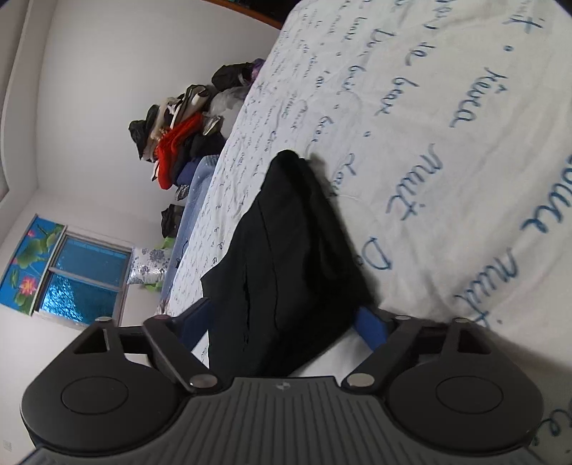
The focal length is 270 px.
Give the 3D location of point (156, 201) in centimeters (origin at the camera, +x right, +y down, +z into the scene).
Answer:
(-158.3, -52.2, 303.9)

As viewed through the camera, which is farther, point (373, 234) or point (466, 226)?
point (373, 234)

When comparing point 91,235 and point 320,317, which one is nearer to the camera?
point 320,317

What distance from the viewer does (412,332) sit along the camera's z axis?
0.081m

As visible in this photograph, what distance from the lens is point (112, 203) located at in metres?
2.923

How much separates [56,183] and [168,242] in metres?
1.932

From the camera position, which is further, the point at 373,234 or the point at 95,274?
the point at 95,274

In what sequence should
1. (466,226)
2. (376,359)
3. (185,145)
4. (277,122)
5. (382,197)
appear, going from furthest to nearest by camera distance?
(185,145) > (277,122) > (382,197) > (466,226) > (376,359)

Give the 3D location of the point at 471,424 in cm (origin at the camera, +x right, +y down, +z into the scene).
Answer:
(4.0, 3.8, 3.6)

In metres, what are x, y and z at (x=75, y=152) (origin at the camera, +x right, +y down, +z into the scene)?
(-2.478, -1.076, 2.331)

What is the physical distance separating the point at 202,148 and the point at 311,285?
2.029 metres

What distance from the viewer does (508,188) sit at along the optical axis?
0.079m

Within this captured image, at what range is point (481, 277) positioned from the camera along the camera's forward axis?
8.8cm

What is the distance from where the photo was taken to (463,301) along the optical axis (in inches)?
3.67

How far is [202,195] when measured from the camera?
129.0 cm

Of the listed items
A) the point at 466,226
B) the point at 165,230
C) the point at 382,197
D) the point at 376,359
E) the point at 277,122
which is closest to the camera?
the point at 376,359

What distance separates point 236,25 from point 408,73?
252.5 cm

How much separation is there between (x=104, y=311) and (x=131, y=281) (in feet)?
1.501

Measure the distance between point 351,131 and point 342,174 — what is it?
0.036 m

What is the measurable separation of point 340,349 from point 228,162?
1.829 feet

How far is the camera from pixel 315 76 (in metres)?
0.280

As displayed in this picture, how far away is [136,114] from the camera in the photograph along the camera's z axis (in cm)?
223.2

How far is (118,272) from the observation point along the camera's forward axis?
2687mm
